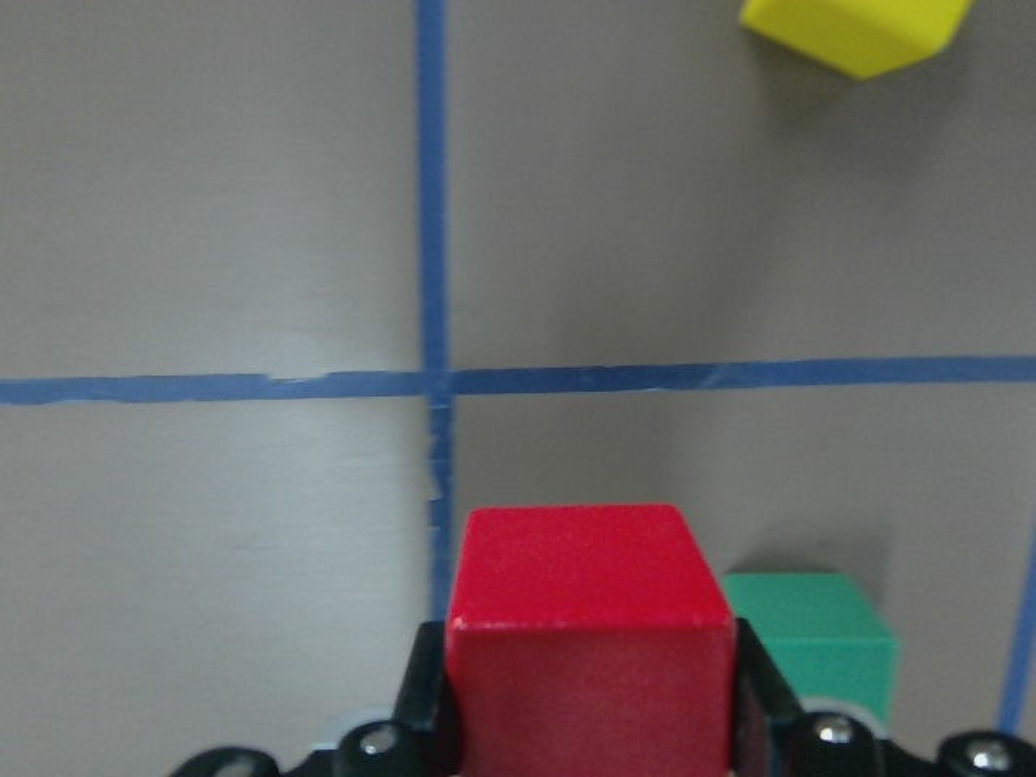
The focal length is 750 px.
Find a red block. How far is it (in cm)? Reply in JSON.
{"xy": [591, 622], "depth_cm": 13.2}
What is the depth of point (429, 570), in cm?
30.1
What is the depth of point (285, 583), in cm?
30.2
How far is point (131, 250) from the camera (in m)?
0.270
